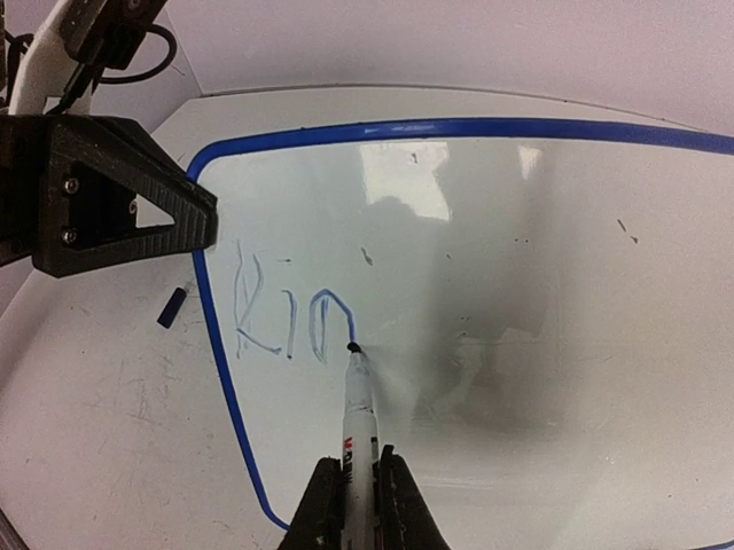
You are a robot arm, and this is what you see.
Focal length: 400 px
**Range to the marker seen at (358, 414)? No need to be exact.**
12 centimeters

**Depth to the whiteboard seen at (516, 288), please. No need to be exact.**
13 centimeters

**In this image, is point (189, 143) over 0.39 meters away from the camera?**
yes

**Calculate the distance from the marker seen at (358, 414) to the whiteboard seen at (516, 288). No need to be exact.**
7 centimeters

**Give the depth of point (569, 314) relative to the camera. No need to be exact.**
13 centimeters

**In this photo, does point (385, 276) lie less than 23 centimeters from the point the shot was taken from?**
yes

